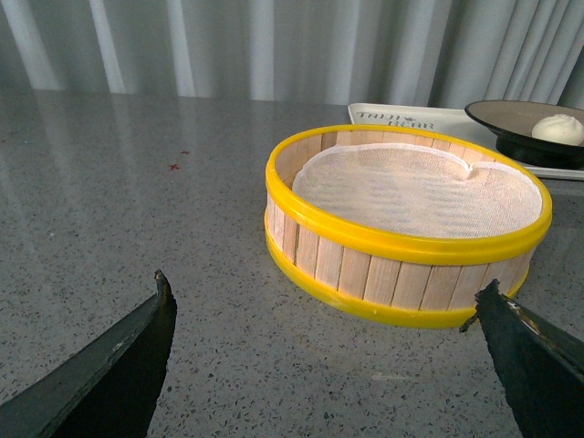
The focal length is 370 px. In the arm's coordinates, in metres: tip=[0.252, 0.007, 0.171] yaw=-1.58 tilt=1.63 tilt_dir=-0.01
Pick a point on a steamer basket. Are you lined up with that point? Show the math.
Steamer basket: pixel (406, 224)
Spot straight below the gripper: below the picture
Error right in the picture ≈ 0.084 m
Error up in the picture ≈ 0.179 m
Picture right, in the arm's axes = (cos(yaw), sin(yaw)) = (cos(-1.58), sin(-1.58)) = (-0.009, -1.000)
Picture up, in the arm's axes = (-sin(yaw), cos(yaw)) = (1.000, -0.009)
Move = error right × picture right + error up × picture up = 0.084 × (-0.009, -1.000) + 0.179 × (1.000, -0.009) = (0.178, -0.086) m
Target = tip + move = (0.252, 0.007) + (0.178, -0.086) = (0.430, -0.079) m
Distance to move = √(0.178² + (-0.086)²) = 0.198 m
Lined up (within 0.02 m)? 0.198 ≥ 0.02, so no
